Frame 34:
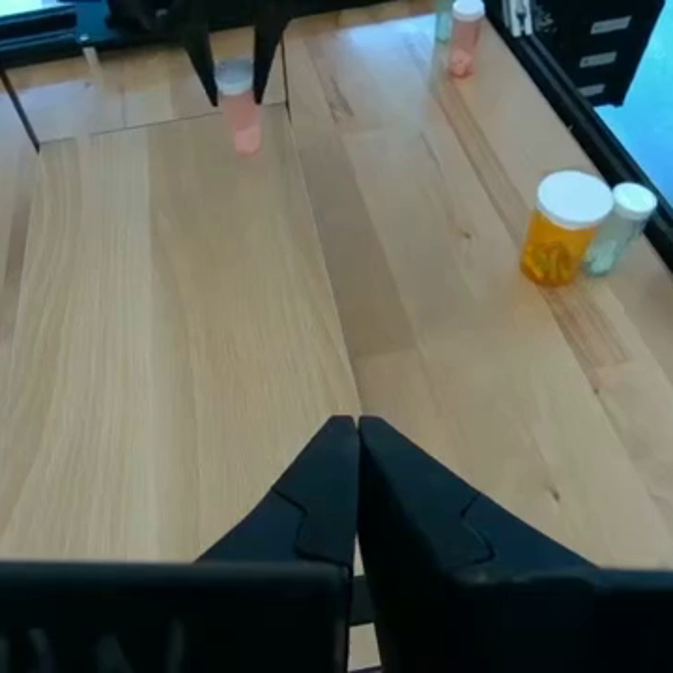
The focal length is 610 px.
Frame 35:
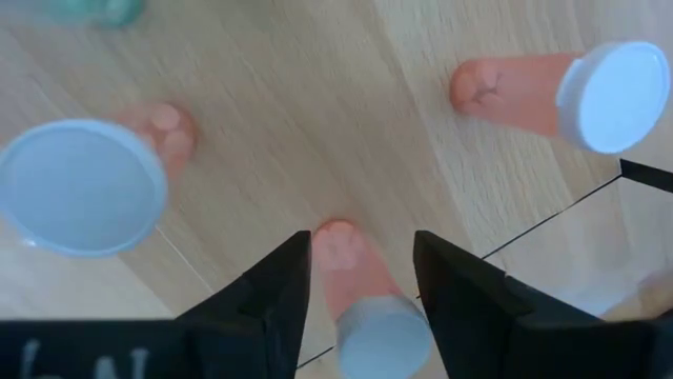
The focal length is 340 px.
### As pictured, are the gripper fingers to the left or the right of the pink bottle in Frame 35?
Left

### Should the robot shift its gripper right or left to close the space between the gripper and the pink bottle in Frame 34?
Left

